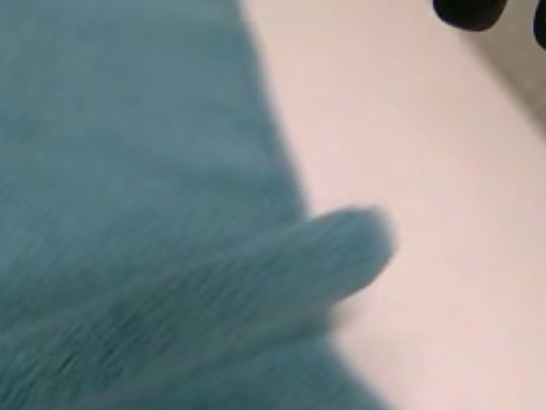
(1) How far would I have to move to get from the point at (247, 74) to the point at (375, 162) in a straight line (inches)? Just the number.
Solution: 4.1
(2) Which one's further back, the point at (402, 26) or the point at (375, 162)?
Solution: point at (402, 26)
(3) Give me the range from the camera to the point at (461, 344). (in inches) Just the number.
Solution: 19.0
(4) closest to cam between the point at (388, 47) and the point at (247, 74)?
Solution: point at (247, 74)
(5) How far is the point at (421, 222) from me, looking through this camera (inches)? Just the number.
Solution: 21.2
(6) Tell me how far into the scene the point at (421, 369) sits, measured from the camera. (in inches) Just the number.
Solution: 17.8
